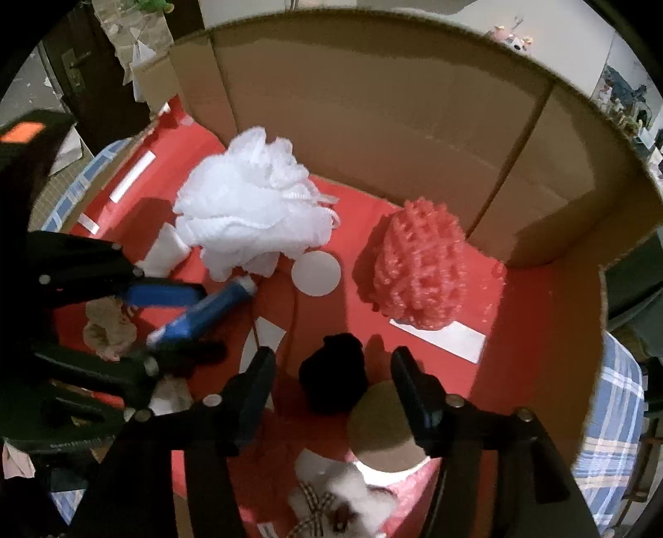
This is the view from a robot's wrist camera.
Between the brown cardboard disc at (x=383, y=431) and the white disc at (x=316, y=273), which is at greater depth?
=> white disc
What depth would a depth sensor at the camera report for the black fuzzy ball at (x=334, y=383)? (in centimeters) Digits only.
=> 11.3
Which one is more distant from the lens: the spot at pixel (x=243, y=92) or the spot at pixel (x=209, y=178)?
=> spot at pixel (x=243, y=92)
